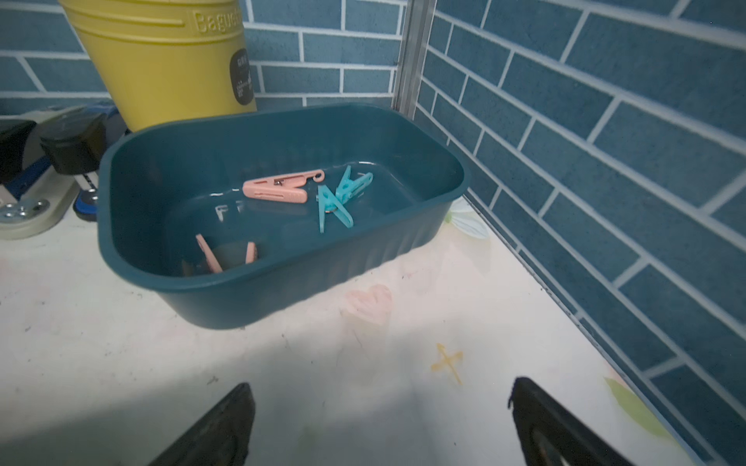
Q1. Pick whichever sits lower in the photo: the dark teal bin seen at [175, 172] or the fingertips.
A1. The fingertips

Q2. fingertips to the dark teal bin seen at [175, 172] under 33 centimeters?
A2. Yes

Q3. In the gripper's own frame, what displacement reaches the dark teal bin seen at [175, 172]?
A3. 17.4 centimeters to the left, then 3.7 centimeters up, then 16.1 centimeters forward

